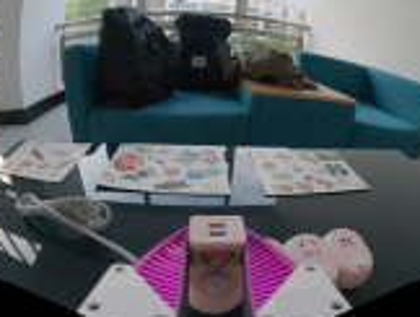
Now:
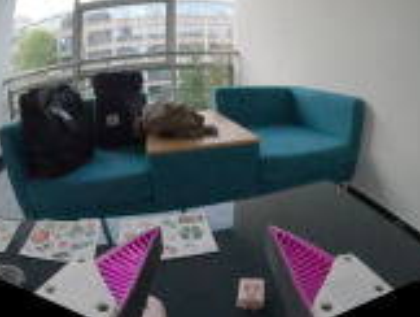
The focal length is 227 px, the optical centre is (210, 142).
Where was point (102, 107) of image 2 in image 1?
[187, 48]
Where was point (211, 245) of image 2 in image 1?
[361, 183]
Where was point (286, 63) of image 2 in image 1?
[362, 44]
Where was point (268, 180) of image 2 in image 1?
[357, 147]
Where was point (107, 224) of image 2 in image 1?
[232, 153]
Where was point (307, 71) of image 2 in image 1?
[383, 54]
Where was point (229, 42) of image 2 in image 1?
[300, 16]
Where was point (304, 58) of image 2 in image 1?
[381, 41]
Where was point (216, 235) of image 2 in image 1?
[359, 175]
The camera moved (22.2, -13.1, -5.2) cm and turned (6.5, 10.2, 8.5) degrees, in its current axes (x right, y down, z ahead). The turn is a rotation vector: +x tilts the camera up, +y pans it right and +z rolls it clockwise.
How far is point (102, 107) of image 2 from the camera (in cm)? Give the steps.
Match in image 1: (187, 48)
Lens distortion: too large to triangulate
Depth ≈ 115.2 cm
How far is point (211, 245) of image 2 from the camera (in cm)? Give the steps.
Match in image 1: (361, 183)
Lens distortion: too large to triangulate
Depth ≈ 43.4 cm
